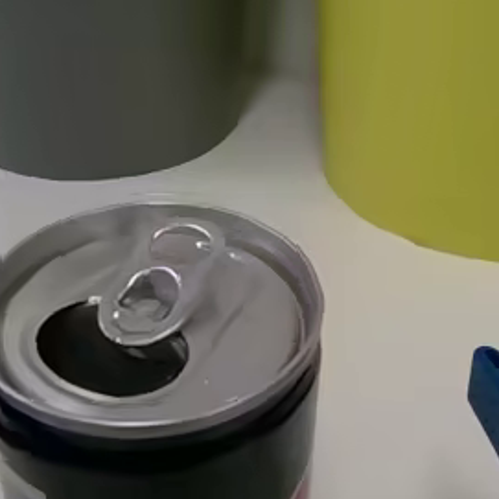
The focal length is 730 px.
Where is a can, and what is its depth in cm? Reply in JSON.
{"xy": [153, 463], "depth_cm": 9.0}
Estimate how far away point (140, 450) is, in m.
0.09
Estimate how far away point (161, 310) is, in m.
0.11
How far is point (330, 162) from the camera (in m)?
0.34
